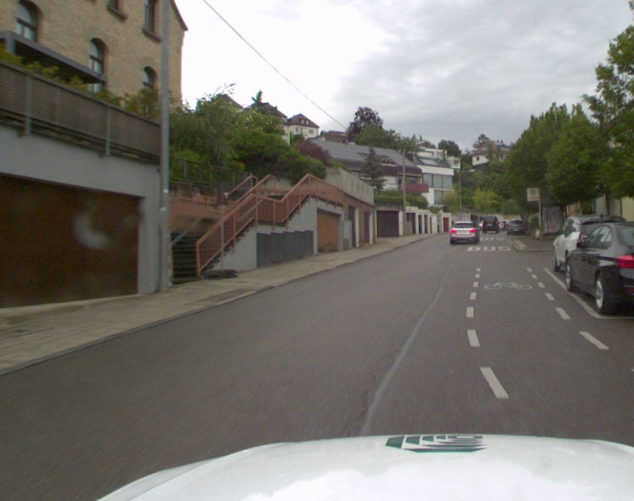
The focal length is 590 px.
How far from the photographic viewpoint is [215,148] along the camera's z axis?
24.0m

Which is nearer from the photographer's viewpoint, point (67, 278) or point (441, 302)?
point (441, 302)

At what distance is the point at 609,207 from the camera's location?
36.7 meters

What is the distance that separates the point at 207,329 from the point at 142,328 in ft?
3.74

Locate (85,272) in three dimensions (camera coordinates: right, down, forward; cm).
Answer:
(-455, 41, 1332)

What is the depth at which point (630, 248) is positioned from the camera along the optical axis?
8.00 m

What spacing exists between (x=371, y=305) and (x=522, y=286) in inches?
159

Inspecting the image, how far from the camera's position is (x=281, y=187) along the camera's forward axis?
3326 centimetres

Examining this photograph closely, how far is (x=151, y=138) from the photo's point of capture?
14970 millimetres

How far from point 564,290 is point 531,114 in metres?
30.3

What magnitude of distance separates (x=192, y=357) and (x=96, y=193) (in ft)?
24.1

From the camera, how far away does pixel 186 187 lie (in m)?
21.8

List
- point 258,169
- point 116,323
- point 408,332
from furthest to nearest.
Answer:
point 258,169 > point 116,323 > point 408,332

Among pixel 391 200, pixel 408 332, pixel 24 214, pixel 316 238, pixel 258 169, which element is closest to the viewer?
pixel 408 332

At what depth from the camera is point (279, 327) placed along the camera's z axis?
29.3 feet

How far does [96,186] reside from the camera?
1325 cm

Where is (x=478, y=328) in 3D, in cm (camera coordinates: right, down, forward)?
(222, 104, 779)

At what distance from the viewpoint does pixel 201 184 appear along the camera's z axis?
23.5m

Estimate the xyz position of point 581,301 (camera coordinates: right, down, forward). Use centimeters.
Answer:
(472, 91, 993)

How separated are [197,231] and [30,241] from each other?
8514 mm

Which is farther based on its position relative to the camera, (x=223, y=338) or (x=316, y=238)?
(x=316, y=238)

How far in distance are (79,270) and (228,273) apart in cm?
473

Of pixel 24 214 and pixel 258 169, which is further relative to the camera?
pixel 258 169
